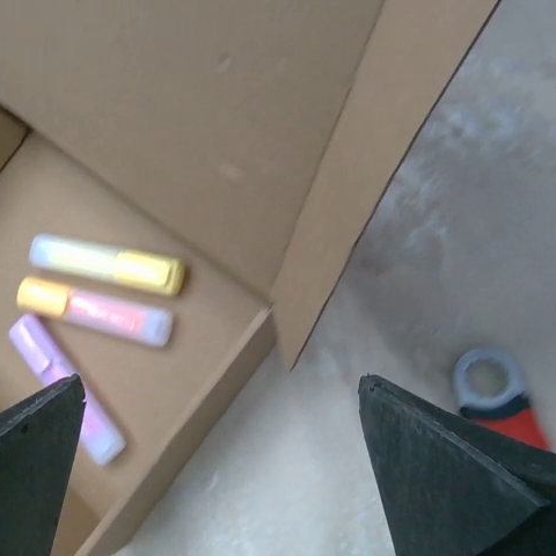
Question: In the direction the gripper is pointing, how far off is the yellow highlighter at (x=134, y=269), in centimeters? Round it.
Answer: 15

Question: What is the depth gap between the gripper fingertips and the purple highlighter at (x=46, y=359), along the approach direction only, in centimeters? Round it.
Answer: 12

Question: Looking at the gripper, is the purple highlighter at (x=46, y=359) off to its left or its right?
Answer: left

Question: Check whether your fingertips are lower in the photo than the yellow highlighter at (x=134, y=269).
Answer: yes

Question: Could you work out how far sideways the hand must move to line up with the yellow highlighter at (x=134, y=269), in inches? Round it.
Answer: left by 2

